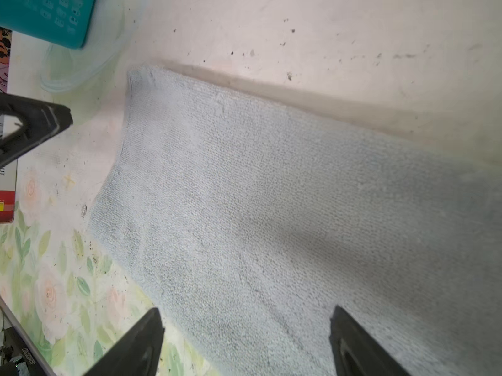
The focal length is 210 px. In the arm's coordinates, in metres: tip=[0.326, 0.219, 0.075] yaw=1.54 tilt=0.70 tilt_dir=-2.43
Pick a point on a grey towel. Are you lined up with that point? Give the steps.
Grey towel: at (267, 213)
Spot straight below the gripper: (284, 280)
Gap right in the image ≈ -0.012 m
Gap up in the image ≈ 0.042 m
Image right, in the arm's axes = (cos(yaw), sin(yaw)) = (cos(1.54), sin(1.54)) = (0.031, 1.000)
Image up, in the arm's axes = (-sin(yaw), cos(yaw)) = (-1.000, 0.031)
Move = gap right × image right + gap up × image up = -0.012 × (0.031, 1.000) + 0.042 × (-1.000, 0.031) = (-0.042, -0.011) m
Goal = tip + move = (0.326, 0.219) + (-0.042, -0.011) = (0.284, 0.208) m
Distance to move = √((-0.042)² + (-0.011)²) = 0.043 m
Lined up (within 0.02 m)? 0.043 ≥ 0.02, so no
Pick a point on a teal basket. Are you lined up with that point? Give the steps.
Teal basket: at (52, 20)
Spot straight below the gripper: (284, 280)
Gap right in the image ≈ -0.269 m
Gap up in the image ≈ 0.254 m
Image right, in the arm's axes = (cos(yaw), sin(yaw)) = (cos(1.54), sin(1.54)) = (0.031, 1.000)
Image up, in the arm's axes = (-sin(yaw), cos(yaw)) = (-1.000, 0.031)
Move = gap right × image right + gap up × image up = -0.269 × (0.031, 1.000) + 0.254 × (-1.000, 0.031) = (-0.262, -0.261) m
Goal = tip + move = (0.326, 0.219) + (-0.262, -0.261) = (0.064, -0.042) m
Distance to move = √((-0.262)² + (-0.261)²) = 0.370 m
Lined up (within 0.02 m)? 0.370 ≥ 0.02, so no
